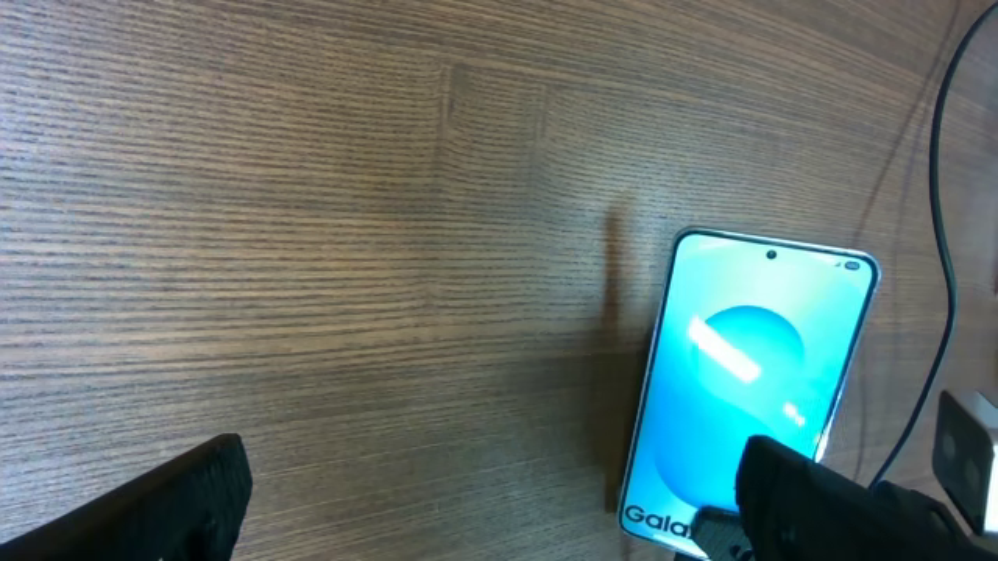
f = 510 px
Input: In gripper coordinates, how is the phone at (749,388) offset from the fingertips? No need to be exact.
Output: 10 centimeters right; 5 centimeters down; 9 centimeters forward.
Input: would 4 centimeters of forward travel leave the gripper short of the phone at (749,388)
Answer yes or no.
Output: Yes.
